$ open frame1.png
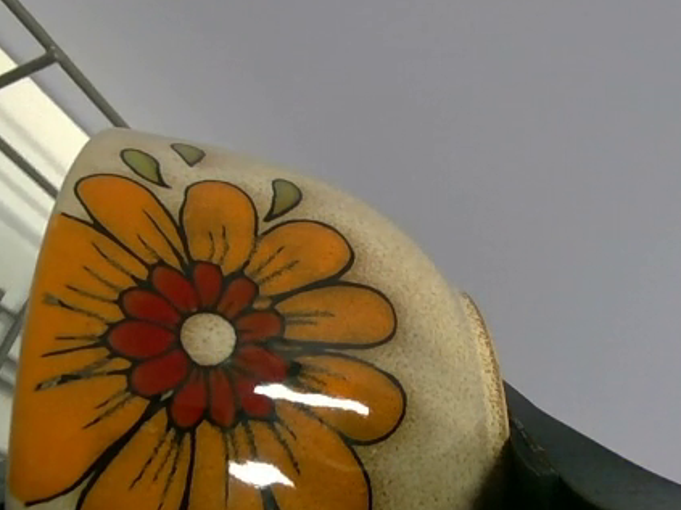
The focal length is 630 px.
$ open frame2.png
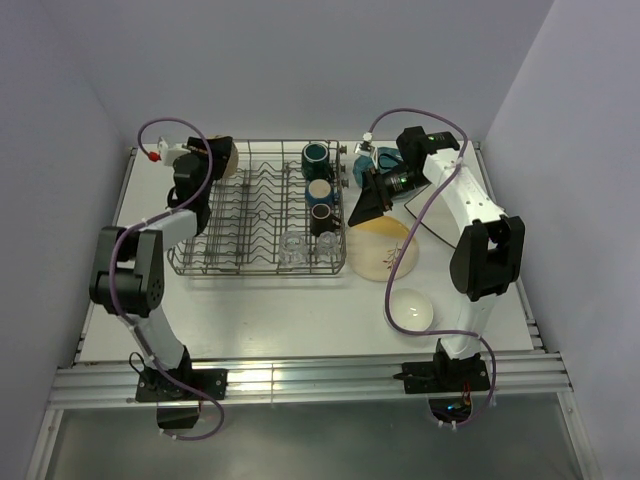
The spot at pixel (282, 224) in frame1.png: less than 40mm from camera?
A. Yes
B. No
B. No
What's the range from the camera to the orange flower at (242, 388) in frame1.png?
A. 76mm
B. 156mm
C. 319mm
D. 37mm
A. 76mm
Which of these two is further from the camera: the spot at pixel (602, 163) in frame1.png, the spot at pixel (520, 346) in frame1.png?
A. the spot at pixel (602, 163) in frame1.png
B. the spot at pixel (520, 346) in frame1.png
B. the spot at pixel (520, 346) in frame1.png
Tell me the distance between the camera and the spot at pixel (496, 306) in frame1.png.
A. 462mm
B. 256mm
A. 462mm
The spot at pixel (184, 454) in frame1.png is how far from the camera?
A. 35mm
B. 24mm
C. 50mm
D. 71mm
D. 71mm
